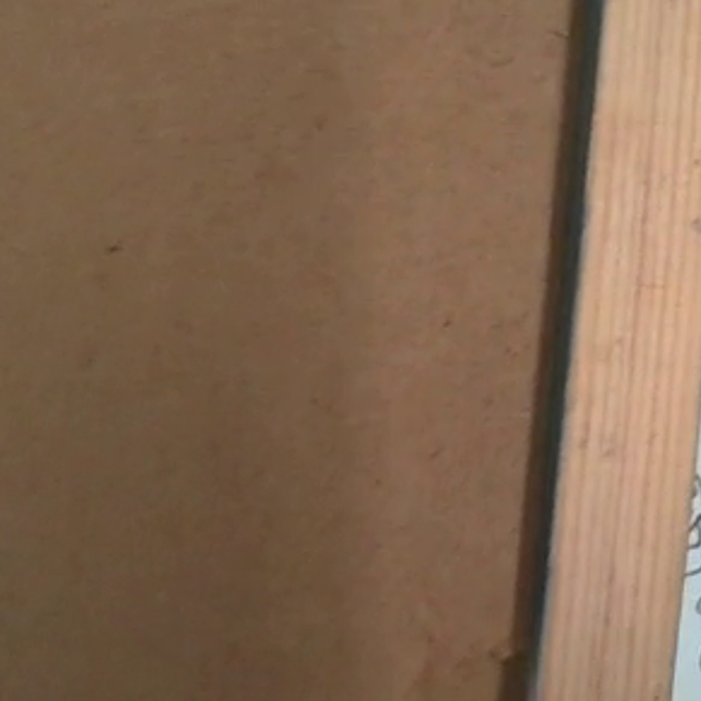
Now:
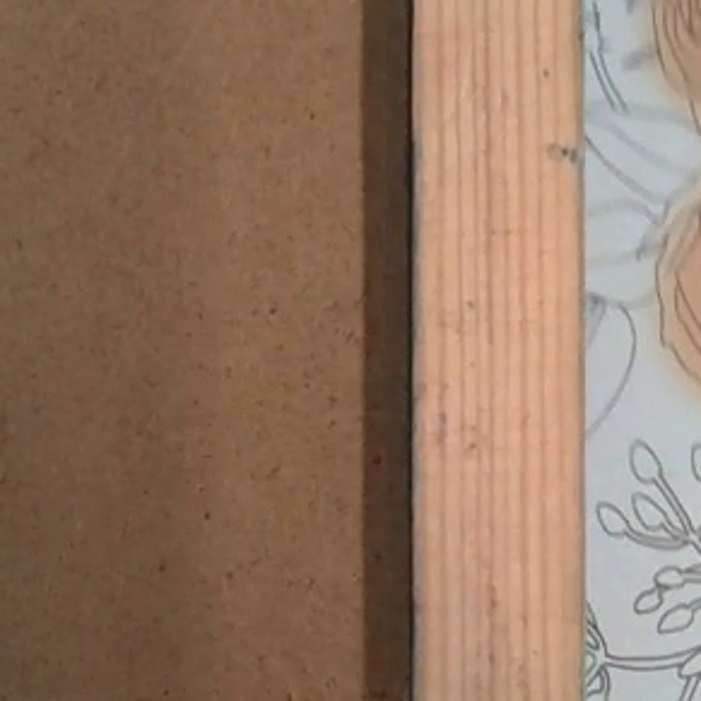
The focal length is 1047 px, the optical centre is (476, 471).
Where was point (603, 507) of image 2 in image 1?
out of view
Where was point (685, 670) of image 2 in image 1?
out of view
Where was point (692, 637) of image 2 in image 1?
out of view
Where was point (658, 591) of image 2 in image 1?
out of view
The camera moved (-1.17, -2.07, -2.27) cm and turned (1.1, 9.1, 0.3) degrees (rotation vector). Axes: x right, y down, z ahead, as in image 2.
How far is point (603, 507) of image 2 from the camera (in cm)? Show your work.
Same point in image 1: out of view, so can't triangulate
Depth ≈ 15.5 cm
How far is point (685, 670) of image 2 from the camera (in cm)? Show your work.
Same point in image 1: out of view, so can't triangulate
Depth ≈ 15.4 cm
